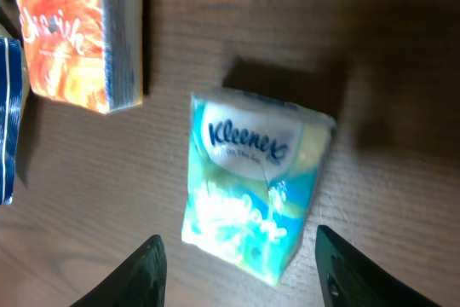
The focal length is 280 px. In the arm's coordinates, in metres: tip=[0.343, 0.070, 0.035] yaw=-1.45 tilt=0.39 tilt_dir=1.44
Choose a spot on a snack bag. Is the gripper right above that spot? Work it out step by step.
Snack bag: pixel (83, 33)
Where the gripper would land: (241, 237)
Offset right in the image ~ -0.070 m
Offset up in the image ~ 0.072 m
Image right, in the arm's axes = (cos(yaw), sin(yaw)) = (cos(-1.45), sin(-1.45)) = (0.121, -0.993)
Image up, in the arm's axes = (-sin(yaw), cos(yaw)) = (0.993, 0.121)
Move = offset right * image right + offset up * image up = -0.070 * (0.121, -0.993) + 0.072 * (0.993, 0.121) = (0.063, 0.078) m
New position = tip + move = (0.343, 0.070) + (0.063, 0.078) = (0.406, 0.148) m
Length of the move = sqrt(0.063**2 + 0.078**2) = 0.100 m
Lined up (within 0.02 m)? 0.100 >= 0.02, so no
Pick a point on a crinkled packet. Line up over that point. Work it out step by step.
Crinkled packet: pixel (261, 137)
Where the gripper would land: (241, 237)
Offset right in the image ~ 0.005 m
Offset up in the image ~ 0.039 m
Image right, in the arm's axes = (cos(yaw), sin(yaw)) = (cos(-1.45), sin(-1.45)) = (0.121, -0.993)
Image up, in the arm's axes = (-sin(yaw), cos(yaw)) = (0.993, 0.121)
Move = offset right * image right + offset up * image up = 0.005 * (0.121, -0.993) + 0.039 * (0.993, 0.121) = (0.039, 0.000) m
New position = tip + move = (0.343, 0.070) + (0.039, 0.000) = (0.382, 0.070) m
Length of the move = sqrt(0.039**2 + 0.000**2) = 0.039 m
Lined up before the move (within 0.02 m)? 0.039 >= 0.02, so no
